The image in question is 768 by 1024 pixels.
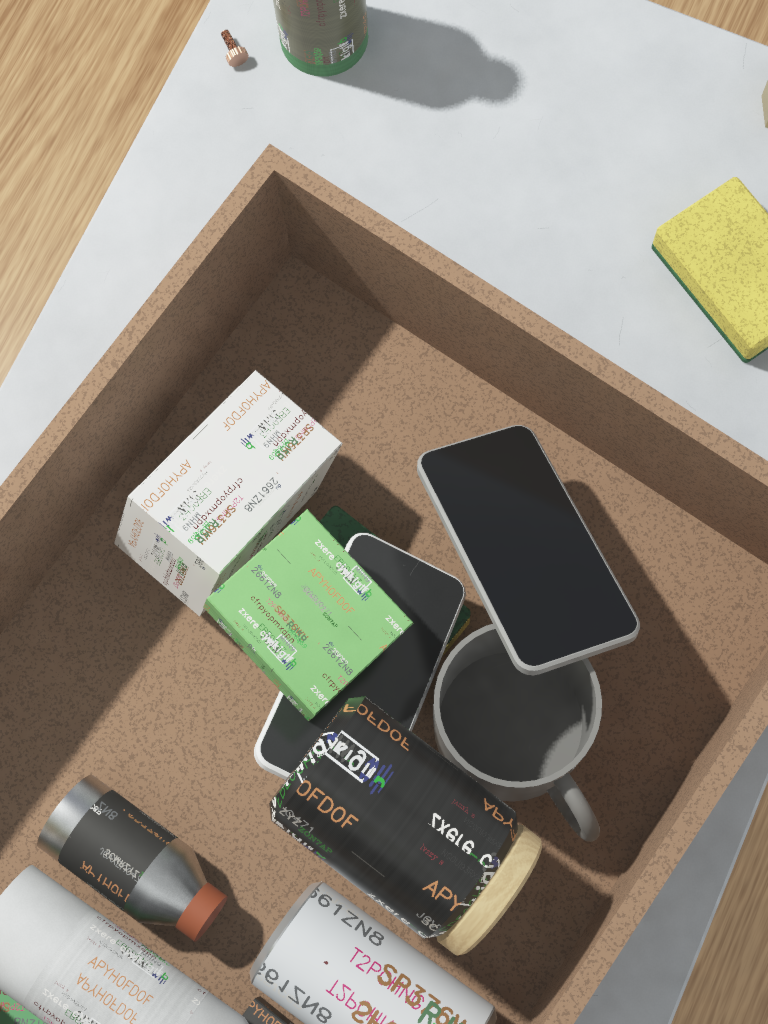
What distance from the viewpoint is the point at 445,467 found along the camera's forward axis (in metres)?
0.910

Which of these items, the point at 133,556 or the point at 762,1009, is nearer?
the point at 133,556

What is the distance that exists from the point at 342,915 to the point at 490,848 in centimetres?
12.3

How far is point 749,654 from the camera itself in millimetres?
947

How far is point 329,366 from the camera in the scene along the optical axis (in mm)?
1000

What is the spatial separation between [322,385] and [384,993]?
36.5 cm

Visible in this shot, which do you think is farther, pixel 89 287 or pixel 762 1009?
pixel 762 1009

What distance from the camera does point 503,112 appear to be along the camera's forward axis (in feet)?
3.424

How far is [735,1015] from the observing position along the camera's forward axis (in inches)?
66.35

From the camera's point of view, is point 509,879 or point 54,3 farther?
point 54,3

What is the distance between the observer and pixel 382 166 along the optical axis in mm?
1036

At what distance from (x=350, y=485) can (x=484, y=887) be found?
0.290 meters

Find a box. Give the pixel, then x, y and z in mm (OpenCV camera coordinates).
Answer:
(225, 491), at (-86, -11, 882)

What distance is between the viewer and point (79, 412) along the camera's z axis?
873mm

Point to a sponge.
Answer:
(723, 263)

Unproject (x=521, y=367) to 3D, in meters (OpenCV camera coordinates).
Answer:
(0.079, -0.083, 0.932)

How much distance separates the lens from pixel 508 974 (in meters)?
0.905

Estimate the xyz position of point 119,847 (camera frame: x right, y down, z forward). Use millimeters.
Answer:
(-144, 182, 881)

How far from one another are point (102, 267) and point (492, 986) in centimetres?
49.7
